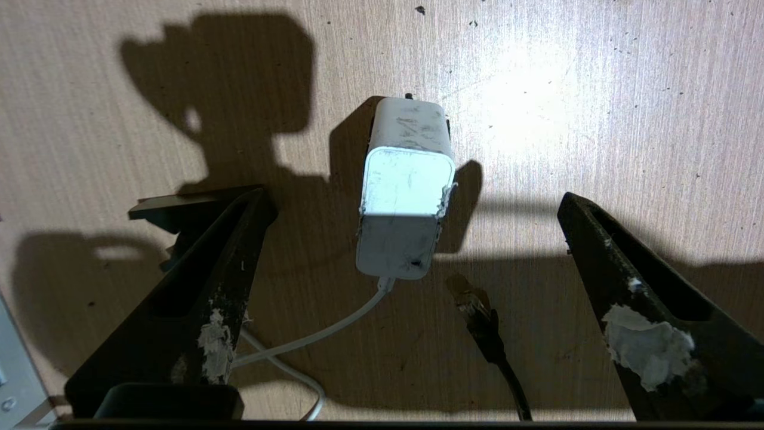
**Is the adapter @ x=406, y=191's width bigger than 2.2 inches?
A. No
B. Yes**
A. No

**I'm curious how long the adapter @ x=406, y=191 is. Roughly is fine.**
3 inches

